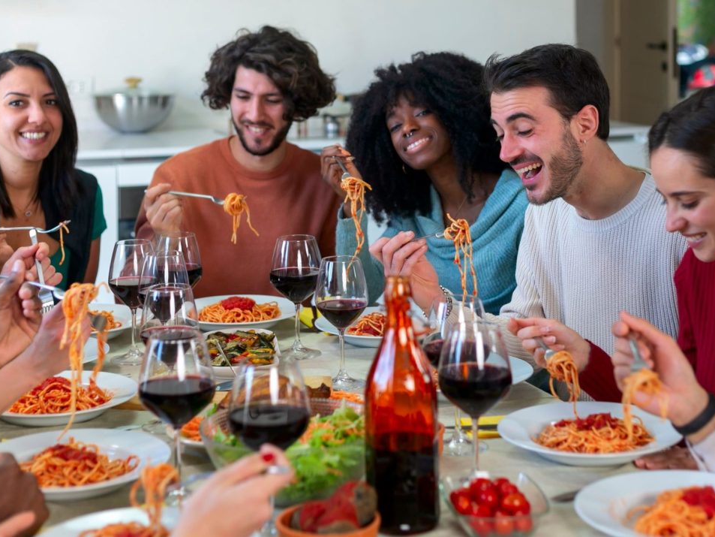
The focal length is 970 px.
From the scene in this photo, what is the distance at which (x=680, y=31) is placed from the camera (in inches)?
284

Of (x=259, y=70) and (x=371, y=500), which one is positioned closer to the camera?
(x=371, y=500)

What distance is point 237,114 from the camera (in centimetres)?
347

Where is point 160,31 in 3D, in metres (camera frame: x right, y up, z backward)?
(-1.11, 1.34, -5.51)

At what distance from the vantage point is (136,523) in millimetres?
1265

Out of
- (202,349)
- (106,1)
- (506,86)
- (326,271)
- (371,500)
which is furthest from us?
(106,1)

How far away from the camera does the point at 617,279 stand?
7.95 ft

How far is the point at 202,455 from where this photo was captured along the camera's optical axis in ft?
5.29

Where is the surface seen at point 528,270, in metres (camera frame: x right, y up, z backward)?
(0.47, 0.00, -2.64)

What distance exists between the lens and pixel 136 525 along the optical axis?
125 centimetres

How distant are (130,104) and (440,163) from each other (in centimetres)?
256

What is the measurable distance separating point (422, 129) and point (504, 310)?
76cm

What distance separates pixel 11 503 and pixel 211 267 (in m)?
2.14

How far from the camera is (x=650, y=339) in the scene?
4.82ft

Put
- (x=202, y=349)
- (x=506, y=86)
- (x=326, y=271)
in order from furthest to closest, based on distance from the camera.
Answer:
(x=506, y=86) > (x=326, y=271) > (x=202, y=349)

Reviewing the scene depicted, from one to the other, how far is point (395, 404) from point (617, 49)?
6270 mm

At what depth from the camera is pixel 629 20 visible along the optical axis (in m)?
6.94

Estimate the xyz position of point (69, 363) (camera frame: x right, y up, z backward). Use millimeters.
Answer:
(-528, -174, -1796)

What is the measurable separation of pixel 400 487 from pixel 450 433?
45 cm

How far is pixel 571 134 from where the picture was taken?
2.45 meters

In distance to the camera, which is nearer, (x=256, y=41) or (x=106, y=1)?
(x=256, y=41)

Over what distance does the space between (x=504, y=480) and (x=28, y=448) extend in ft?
2.58

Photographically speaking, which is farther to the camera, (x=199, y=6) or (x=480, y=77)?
(x=199, y=6)
